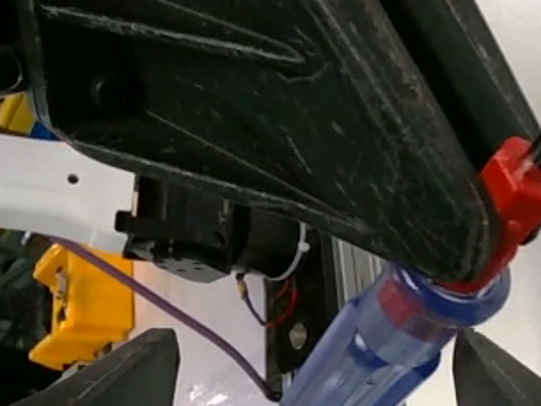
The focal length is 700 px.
How far is the spot at pixel (403, 357) from where the picture was taken?
Answer: 11.4 cm
Can you tell me whether the spot at pixel (29, 188) or the spot at pixel (428, 339) is closer to the camera?
Answer: The spot at pixel (428, 339)
How far back from the lens is the spot at pixel (125, 144)?
Answer: 12.6 cm
Distance of the spot at pixel (233, 55) relative to the spot at pixel (29, 188)?
Answer: 35.5 cm
Checking: how far is the spot at pixel (233, 55) from my camera right now?
Answer: 11.1 cm
Would the spot at pixel (298, 217) be more than 20 cm from the camera in this shot?
Answer: No
how far the spot at pixel (437, 296) from the spot at pixel (298, 217)
Answer: 2.6 cm
